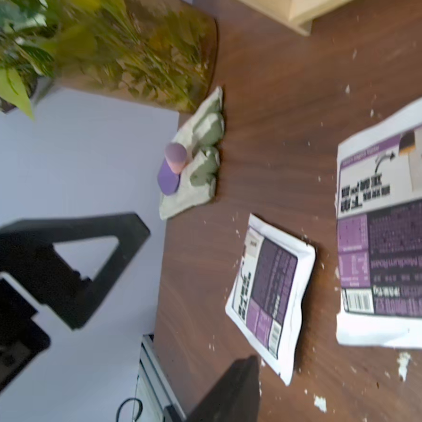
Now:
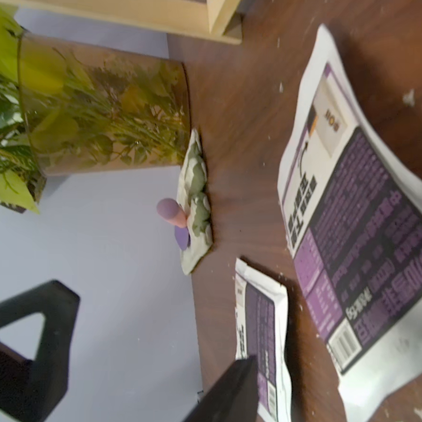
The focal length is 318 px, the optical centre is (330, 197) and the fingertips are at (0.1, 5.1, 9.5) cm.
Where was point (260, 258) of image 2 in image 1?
[280, 219]
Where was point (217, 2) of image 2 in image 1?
[307, 1]
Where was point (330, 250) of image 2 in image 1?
[379, 245]
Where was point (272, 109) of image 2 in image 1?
[332, 103]
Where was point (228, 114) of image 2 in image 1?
[271, 88]
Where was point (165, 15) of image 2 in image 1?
out of view
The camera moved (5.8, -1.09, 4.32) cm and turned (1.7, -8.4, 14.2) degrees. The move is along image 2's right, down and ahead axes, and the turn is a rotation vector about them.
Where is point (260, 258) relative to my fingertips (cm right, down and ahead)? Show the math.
Match in image 1: (280, 219)
Lens distortion: small
Without the rotation = (280, 219) rotated by (-1.7, 8.4, -14.2) degrees = (334, 234)
Parallax in x = 334 - 260 = 74 px
Pixels from centre = 334 - 330 = 4 px
Depth = (focal length * move right - pixels from centre * move ahead) / parallax = (318 * 5.8 - 4 * 4.32) / 74 = (1844.4 - 17.28) / 74 = 1827.12 / 74 = 24.7 cm
Right of the camera ≈ -5.4 cm
Down from the camera ≈ 4.4 cm
From the fingertips = (right, down, depth) - fingertips = (-5.4, 4.4, 24.7) - (0.1, 5.1, 9.5) = (-5.5, -0.7, 15.2) cm
Would the fingertips close on that exact spot? no
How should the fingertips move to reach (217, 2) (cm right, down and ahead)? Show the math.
Match in image 1: (307, 1)
Lens distortion: small
Without the rotation = (307, 1) rotated by (-1.7, 8.4, -14.2) degrees = (308, 21)
Parallax in x = 308 - 217 = 91 px
Pixels from centre = 308 - 330 = -22 px
Depth = (focal length * move right - pixels from centre * move ahead) / parallax = (318 * 5.8 - (-22) * 4.32) / 91 = (1844.4 - (-95.04)) / 91 = 1939.44 / 91 = 21.3 cm
Right of the camera ≈ -7.6 cm
Down from the camera ≈ -12.3 cm
From the fingertips = (right, down, depth) - fingertips = (-7.6, -12.3, 21.3) - (0.1, 5.1, 9.5) = (-7.7, -17.4, 11.8) cm
Would the fingertips close on that exact spot? no
